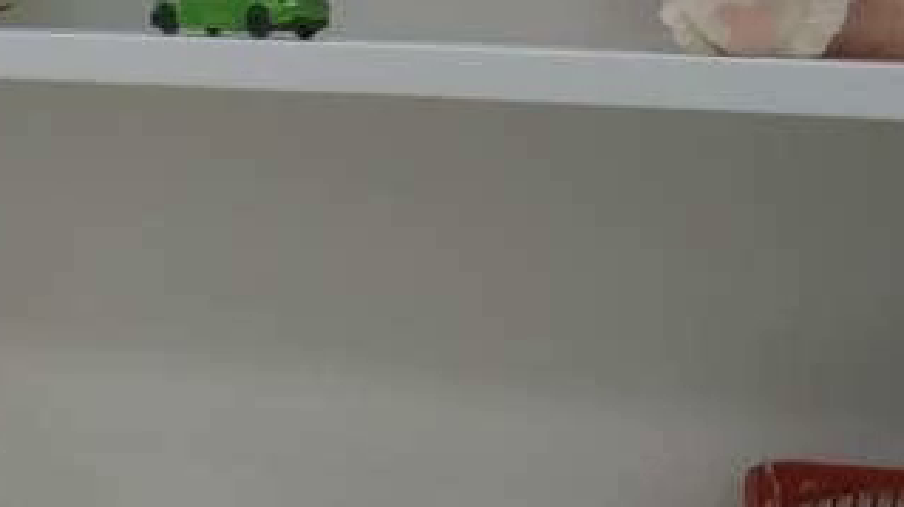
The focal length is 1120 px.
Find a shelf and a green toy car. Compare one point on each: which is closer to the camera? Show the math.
Shelf: pixel (551, 77), depth ≈ 40.0 cm
Green toy car: pixel (242, 7), depth ≈ 46.4 cm
Compare the depths: 40.0 < 46.4
Closer: shelf
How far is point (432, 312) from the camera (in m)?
0.682
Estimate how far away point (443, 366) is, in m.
0.692
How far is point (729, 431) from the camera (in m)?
0.666
